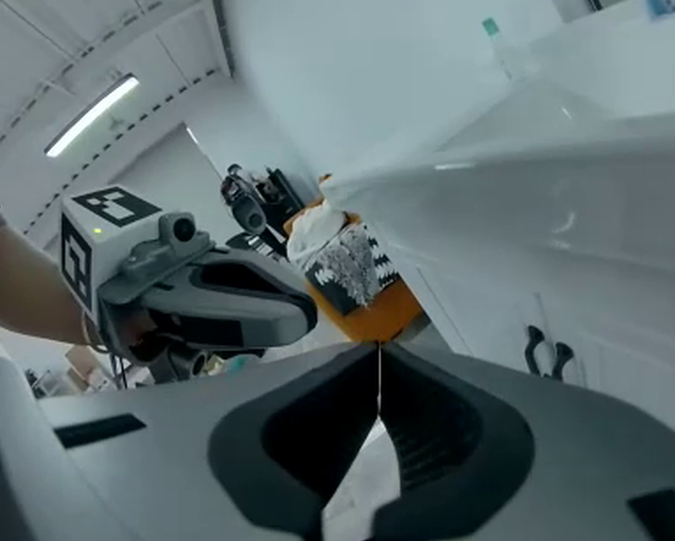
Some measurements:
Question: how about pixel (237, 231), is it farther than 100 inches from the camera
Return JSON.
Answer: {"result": true}

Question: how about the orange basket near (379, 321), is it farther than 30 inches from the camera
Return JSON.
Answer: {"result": true}

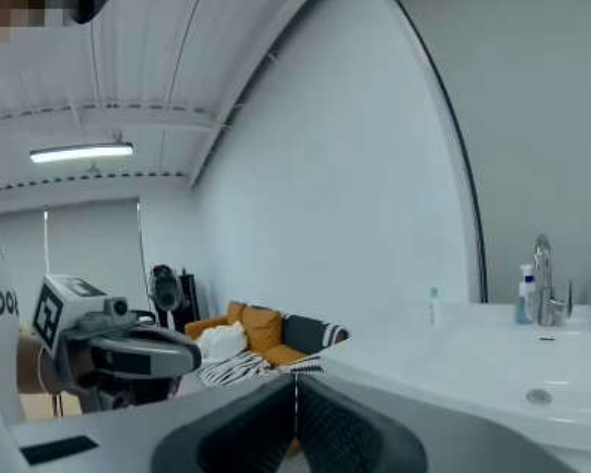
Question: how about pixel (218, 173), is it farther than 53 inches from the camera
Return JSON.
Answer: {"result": true}

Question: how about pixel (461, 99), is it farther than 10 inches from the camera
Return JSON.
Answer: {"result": true}

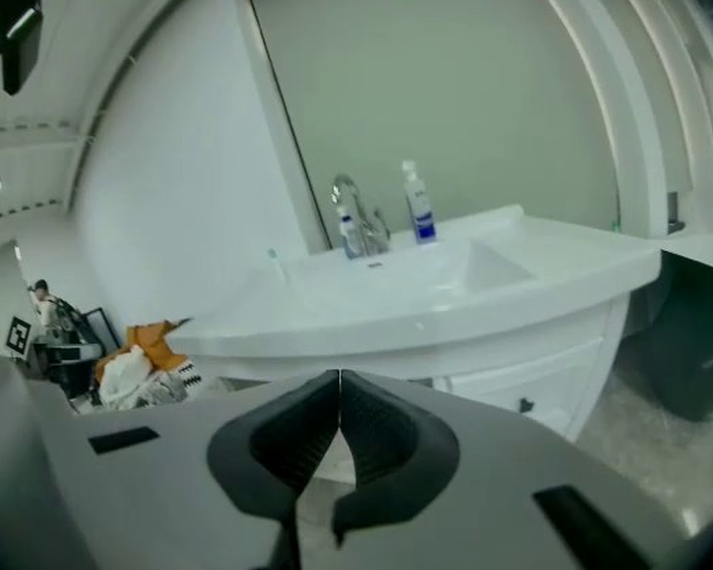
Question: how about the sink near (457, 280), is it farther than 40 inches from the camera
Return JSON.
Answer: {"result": false}

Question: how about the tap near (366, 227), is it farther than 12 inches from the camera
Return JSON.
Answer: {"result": true}

